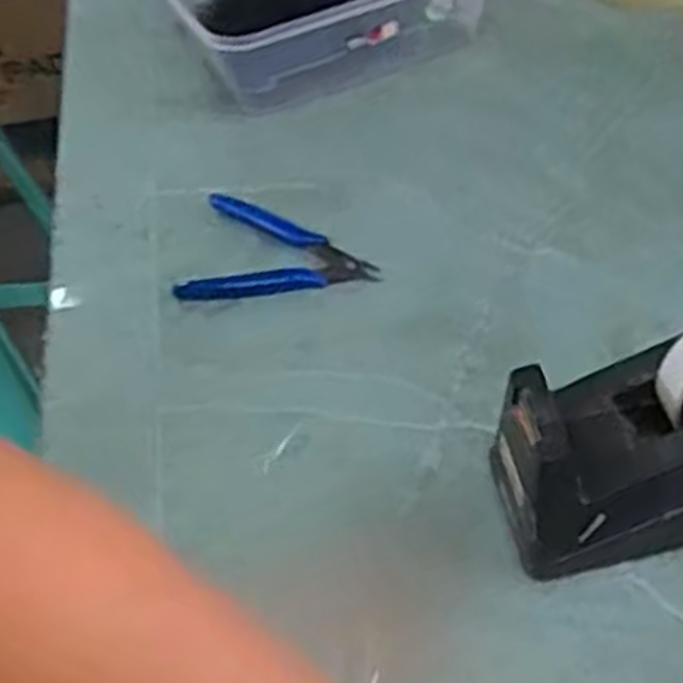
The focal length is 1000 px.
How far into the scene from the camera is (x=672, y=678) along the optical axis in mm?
439

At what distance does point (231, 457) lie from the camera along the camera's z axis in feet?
1.813

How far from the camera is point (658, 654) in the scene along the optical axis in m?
0.447

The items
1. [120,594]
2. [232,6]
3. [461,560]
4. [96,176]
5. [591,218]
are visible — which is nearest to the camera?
[120,594]

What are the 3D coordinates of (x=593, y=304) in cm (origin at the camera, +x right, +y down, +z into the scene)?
(15.5, -2.3, 60.2)

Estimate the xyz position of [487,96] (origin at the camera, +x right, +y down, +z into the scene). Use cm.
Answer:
(10.7, -17.9, 72.4)

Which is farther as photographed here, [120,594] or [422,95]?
[422,95]

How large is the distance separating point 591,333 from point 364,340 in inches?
5.39

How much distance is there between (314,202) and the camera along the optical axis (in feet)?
2.206

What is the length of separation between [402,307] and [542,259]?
9.7 cm

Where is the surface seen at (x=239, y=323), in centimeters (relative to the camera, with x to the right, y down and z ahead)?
(-6.1, -1.1, 62.6)

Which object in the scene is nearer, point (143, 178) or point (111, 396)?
point (111, 396)

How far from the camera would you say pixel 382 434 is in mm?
550

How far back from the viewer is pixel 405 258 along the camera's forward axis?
2.078 ft

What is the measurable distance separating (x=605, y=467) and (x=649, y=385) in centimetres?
4.8

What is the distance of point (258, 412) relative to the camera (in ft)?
1.878

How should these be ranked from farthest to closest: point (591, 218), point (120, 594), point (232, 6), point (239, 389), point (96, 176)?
point (232, 6)
point (96, 176)
point (591, 218)
point (239, 389)
point (120, 594)

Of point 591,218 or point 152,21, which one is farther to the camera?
point 152,21

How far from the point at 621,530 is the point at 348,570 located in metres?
0.140

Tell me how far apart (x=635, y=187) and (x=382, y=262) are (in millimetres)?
187

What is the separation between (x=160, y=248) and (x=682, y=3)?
0.485 meters

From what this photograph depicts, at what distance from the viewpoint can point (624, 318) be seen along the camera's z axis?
1.956 ft

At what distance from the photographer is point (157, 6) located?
843mm
